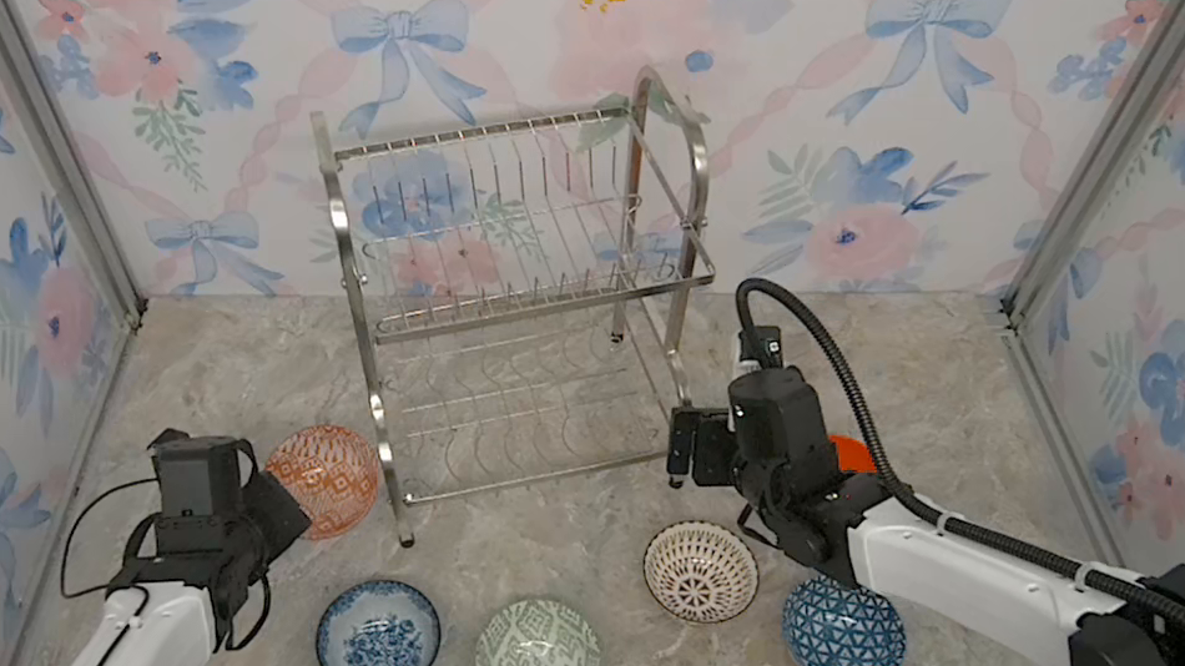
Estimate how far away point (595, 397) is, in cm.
113.5
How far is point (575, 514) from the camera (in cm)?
102.7
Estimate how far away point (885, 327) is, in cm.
120.6
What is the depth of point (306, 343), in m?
1.186
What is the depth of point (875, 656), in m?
0.904
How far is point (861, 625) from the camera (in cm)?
92.0
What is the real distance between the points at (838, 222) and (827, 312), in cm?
11.9
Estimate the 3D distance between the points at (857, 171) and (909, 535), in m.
0.631
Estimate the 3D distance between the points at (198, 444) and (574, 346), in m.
0.583
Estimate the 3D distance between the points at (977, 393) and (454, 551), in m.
0.662
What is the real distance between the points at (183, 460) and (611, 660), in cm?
46.6
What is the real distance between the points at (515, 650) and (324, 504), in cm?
23.9
